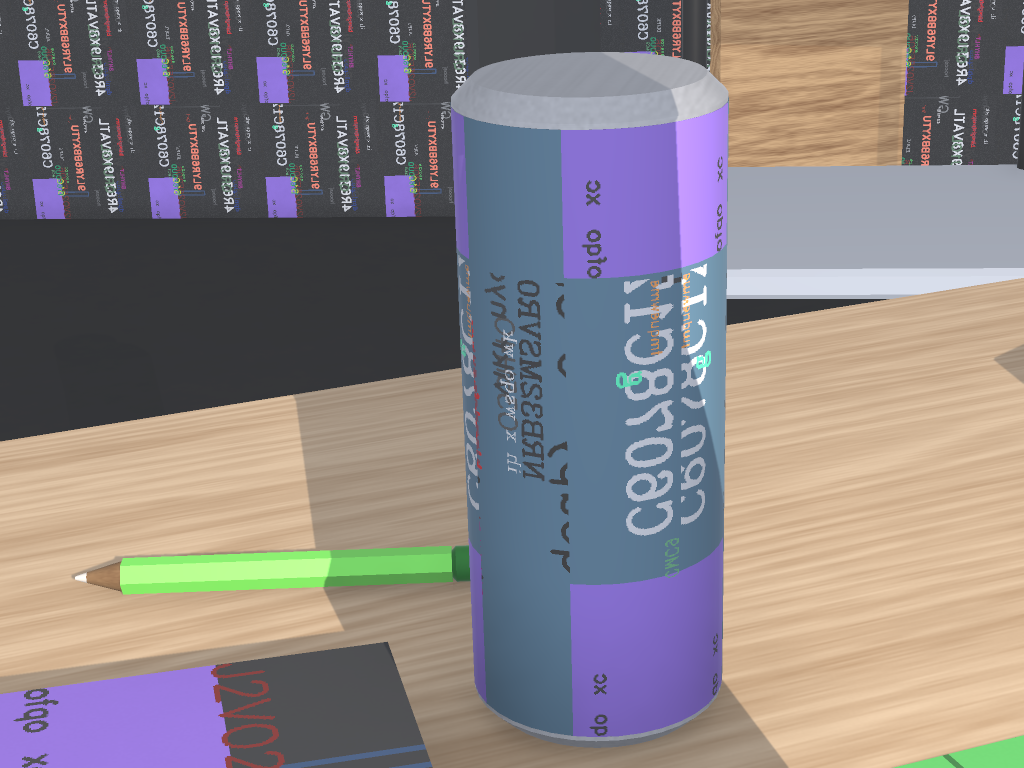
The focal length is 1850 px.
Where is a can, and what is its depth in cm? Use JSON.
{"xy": [594, 389], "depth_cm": 34.6}
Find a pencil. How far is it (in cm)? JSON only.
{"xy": [284, 570], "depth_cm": 44.6}
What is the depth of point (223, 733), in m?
0.353
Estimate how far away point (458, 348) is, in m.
2.976
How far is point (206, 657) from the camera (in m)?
0.419
